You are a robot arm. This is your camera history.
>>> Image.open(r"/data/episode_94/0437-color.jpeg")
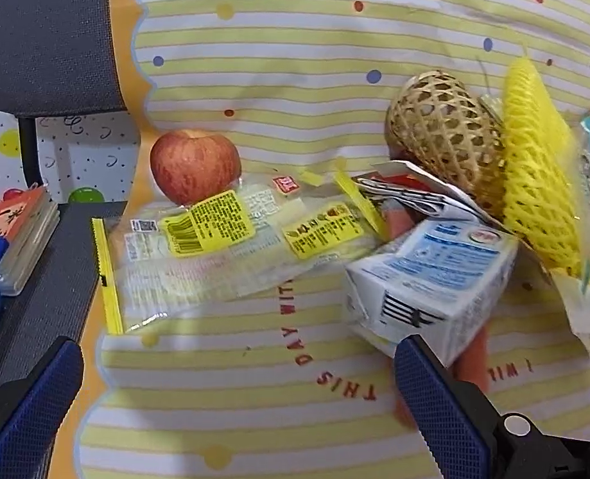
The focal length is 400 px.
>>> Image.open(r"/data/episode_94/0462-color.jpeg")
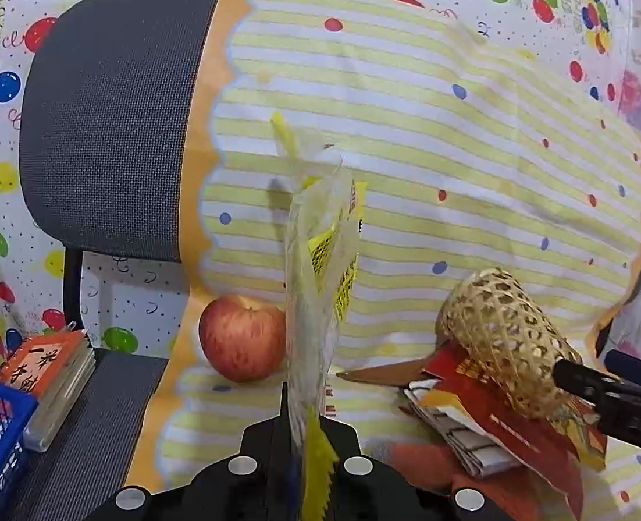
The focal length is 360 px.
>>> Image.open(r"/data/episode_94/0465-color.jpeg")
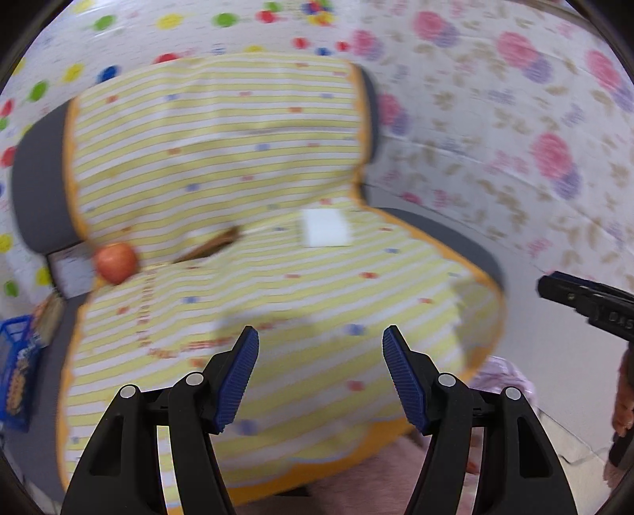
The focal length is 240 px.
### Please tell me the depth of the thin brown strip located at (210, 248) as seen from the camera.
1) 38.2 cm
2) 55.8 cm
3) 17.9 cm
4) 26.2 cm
1

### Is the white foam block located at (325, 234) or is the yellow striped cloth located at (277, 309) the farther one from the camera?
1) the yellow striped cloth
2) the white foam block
2

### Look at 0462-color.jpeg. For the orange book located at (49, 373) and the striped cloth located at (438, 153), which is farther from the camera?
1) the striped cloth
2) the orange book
1

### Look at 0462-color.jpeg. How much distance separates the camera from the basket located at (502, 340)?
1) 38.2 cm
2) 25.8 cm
2

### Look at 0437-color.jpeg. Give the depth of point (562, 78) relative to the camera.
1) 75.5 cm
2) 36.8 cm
2

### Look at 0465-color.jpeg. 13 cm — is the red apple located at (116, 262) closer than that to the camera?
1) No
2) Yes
1

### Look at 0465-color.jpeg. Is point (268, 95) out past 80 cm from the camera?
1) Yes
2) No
2

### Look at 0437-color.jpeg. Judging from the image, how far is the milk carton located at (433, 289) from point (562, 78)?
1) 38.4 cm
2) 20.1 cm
1

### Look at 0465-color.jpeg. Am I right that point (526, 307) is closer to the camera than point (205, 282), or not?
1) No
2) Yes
1

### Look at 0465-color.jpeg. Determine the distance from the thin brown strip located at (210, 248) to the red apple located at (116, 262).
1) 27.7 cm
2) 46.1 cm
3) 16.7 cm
3

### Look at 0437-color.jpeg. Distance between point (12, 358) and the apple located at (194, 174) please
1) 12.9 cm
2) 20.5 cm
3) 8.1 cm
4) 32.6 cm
2

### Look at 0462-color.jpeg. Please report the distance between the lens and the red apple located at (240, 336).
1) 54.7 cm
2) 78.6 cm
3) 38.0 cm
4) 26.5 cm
4

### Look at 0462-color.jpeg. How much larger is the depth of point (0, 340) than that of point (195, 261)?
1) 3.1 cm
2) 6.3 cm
2

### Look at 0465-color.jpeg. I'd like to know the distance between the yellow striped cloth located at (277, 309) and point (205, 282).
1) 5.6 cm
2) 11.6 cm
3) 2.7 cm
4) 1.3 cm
2

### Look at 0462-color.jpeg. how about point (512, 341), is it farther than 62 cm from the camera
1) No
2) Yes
1

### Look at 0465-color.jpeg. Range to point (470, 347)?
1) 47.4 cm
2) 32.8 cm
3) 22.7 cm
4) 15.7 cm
3

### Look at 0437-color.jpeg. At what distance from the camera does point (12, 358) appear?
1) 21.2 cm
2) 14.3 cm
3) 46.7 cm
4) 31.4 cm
1

